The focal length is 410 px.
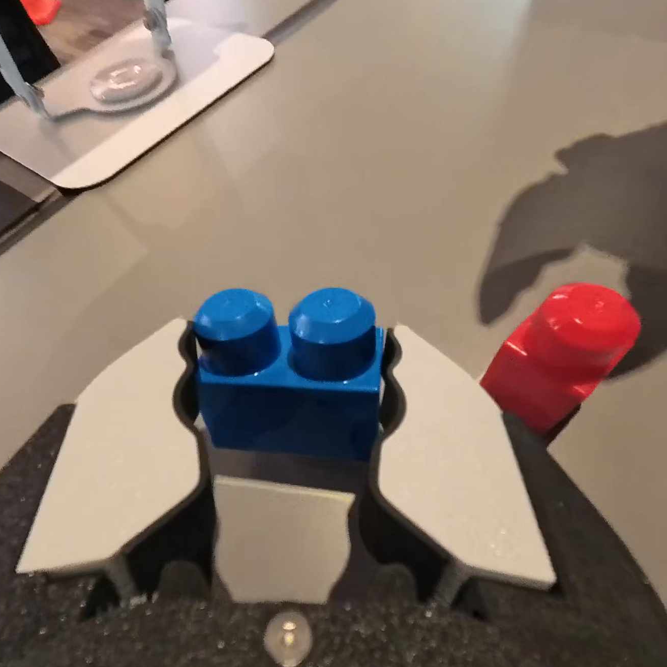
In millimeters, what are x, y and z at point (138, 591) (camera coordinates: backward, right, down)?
(-61, -32, 42)

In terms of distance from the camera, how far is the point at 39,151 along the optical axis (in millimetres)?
304

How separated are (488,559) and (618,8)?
1.520ft

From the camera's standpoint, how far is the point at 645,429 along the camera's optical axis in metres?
0.175

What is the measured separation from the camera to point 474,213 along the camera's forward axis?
0.248 meters

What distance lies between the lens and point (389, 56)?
35.2 cm

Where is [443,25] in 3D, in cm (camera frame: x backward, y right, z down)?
(-37.5, 8.8, -25.9)

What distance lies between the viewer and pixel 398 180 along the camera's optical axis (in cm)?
26.8

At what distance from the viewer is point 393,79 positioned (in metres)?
0.334

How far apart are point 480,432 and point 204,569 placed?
12.2 cm

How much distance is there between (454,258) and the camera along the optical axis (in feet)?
0.754

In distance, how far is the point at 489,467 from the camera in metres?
0.079

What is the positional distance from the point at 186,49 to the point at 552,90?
12.13 inches

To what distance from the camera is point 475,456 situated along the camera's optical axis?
82mm

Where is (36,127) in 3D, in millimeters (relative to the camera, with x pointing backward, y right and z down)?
(-324, -246, -168)
